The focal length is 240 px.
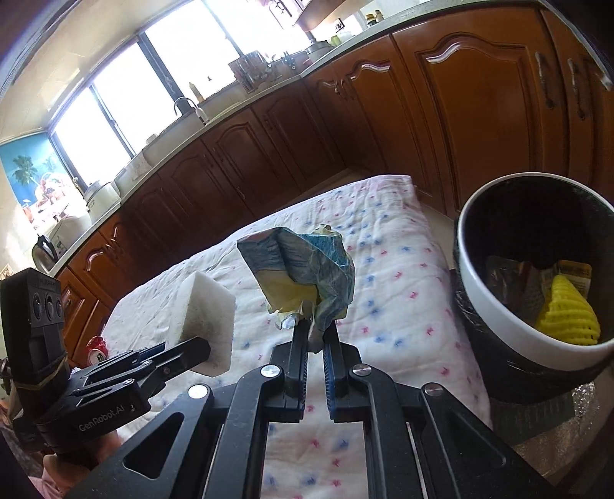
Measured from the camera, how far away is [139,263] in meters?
1.161

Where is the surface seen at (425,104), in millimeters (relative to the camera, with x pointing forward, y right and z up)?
(512, 328, 454)

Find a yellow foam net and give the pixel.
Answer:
[568, 319]

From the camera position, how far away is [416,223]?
0.792ft

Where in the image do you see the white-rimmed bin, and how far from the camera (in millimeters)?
(495, 299), 109 millimeters

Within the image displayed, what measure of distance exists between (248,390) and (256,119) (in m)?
1.503

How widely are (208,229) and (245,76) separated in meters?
1.210

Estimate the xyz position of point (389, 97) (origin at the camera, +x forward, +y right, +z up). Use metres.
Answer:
(0.638, 0.267, 0.564)

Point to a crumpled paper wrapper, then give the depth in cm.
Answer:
(303, 276), 11.6 cm

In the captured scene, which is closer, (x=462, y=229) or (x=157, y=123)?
(x=462, y=229)

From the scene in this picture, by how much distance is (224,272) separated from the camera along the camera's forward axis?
31.9 centimetres

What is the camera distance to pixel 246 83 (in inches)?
53.73

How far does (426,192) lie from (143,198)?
5.226ft

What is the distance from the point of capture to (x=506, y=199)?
0.572 feet

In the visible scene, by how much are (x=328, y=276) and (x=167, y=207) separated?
1.560 m

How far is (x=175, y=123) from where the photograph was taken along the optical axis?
1.392 m

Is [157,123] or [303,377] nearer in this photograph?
[303,377]

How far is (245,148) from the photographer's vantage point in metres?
1.297

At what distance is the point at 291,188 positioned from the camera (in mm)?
1519

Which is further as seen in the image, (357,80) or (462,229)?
(357,80)
